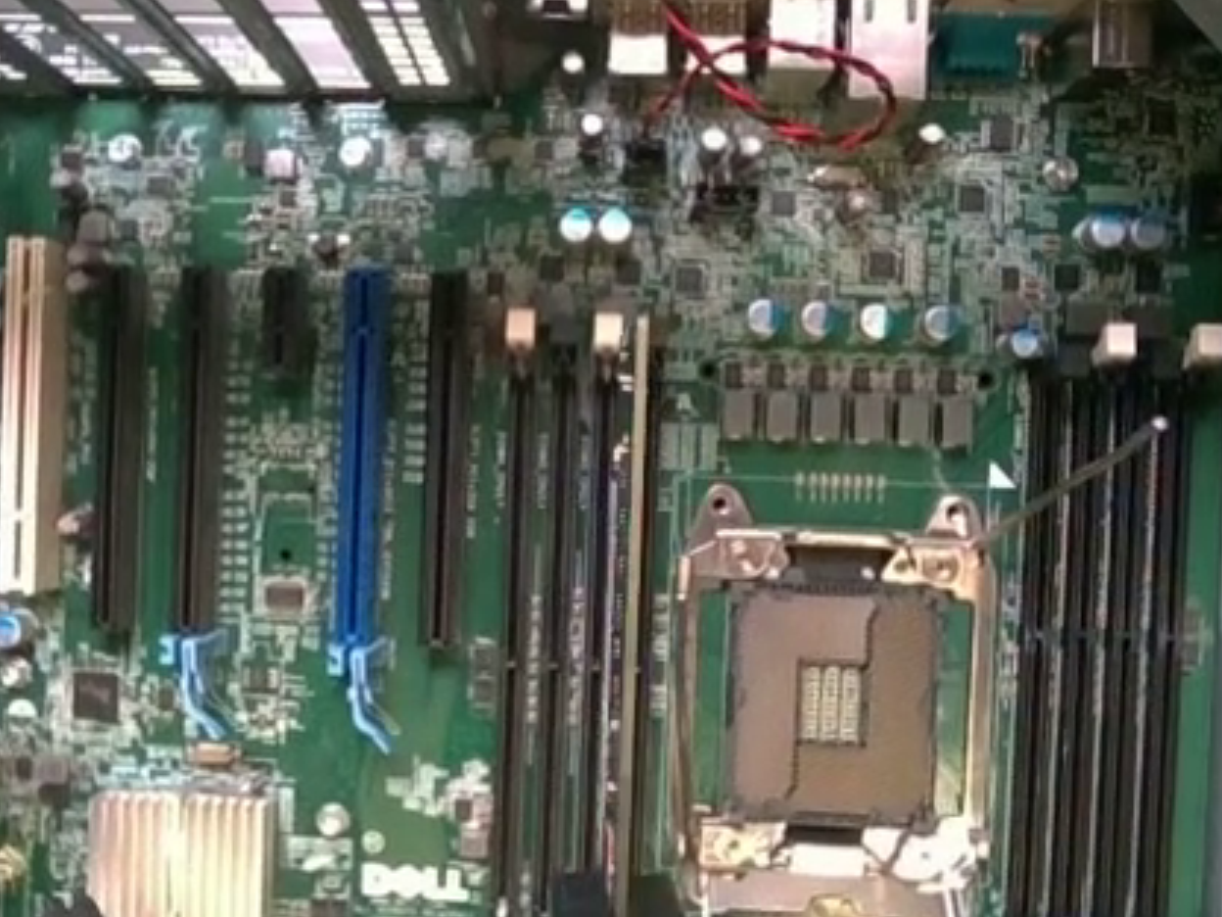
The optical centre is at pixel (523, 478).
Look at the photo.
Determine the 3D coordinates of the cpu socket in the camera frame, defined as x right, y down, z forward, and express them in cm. (7.4, 5.4, 28.0)
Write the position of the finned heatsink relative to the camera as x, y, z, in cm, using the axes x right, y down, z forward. (-8.4, 9.8, 28.3)
